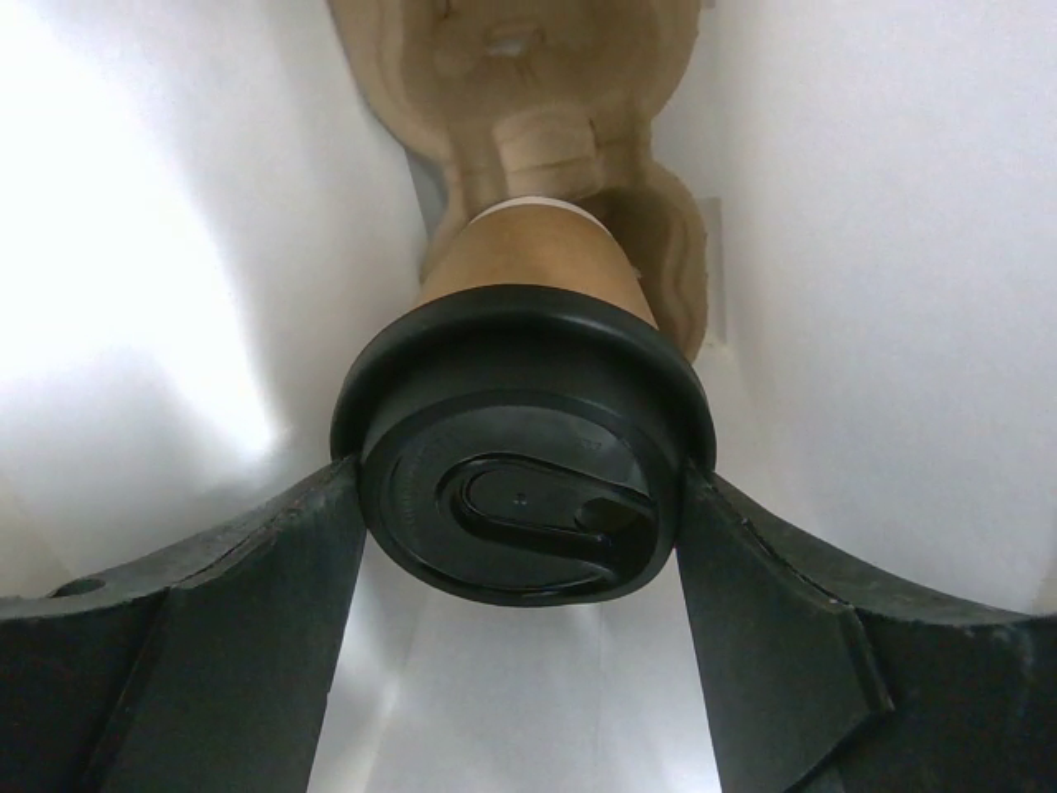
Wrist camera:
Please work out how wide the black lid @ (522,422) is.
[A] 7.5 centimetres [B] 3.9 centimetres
A
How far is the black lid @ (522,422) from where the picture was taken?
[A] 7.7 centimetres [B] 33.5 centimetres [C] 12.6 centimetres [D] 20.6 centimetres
C
